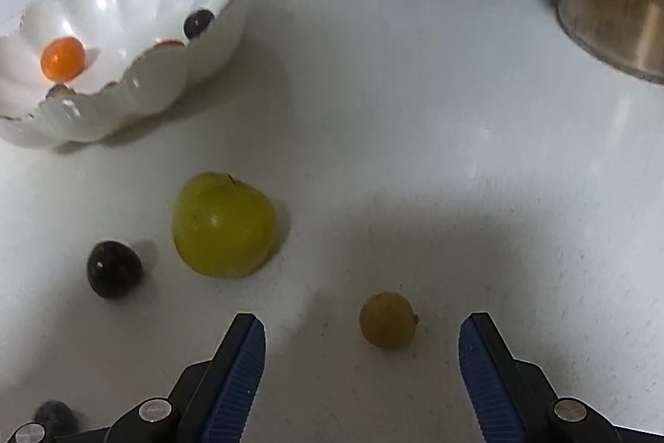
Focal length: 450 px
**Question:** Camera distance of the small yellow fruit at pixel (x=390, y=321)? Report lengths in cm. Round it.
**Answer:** Roughly 17 centimetres

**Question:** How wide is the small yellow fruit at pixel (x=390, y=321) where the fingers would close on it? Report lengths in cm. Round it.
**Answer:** Roughly 2 centimetres

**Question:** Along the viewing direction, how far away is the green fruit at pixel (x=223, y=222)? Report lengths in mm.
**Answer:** Roughly 181 millimetres

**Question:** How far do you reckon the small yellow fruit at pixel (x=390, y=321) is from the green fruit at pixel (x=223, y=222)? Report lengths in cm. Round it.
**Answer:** Roughly 8 centimetres

